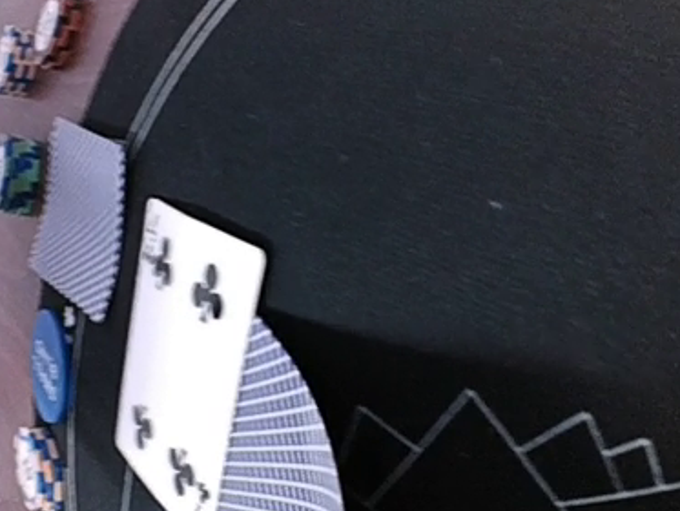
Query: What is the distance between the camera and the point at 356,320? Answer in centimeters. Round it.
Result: 12
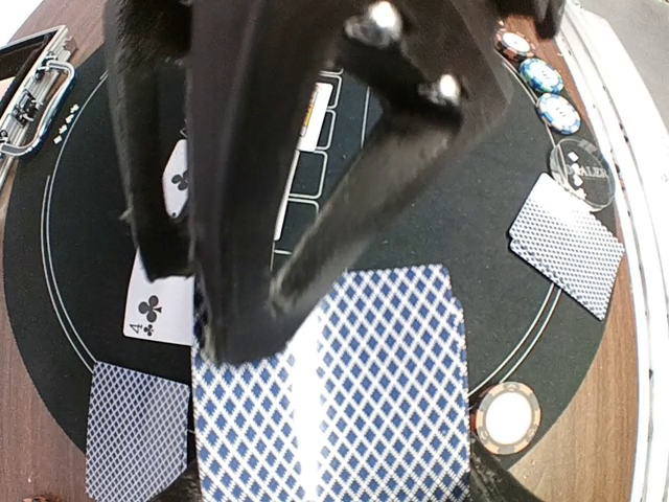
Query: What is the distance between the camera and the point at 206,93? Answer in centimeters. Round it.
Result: 4
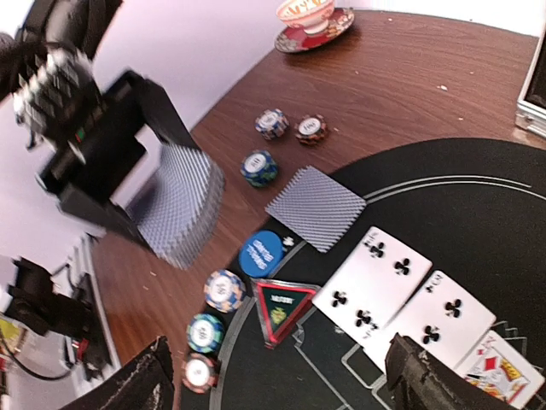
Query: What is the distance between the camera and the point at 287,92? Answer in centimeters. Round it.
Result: 41
